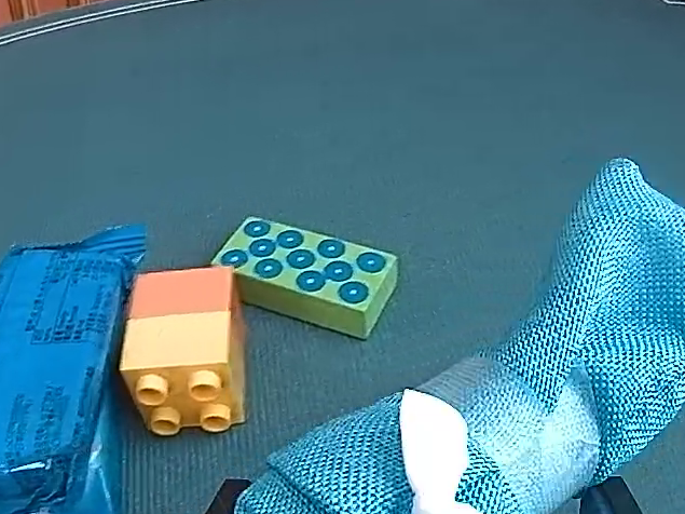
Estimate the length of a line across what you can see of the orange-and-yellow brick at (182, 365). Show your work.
Physical size ≈ 4.9 cm
Endpoints: (182, 270), (182, 430)
Apparent size = 430 − 270 = 160 px
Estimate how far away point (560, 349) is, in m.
0.104
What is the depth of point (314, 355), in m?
0.218
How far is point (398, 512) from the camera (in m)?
0.087
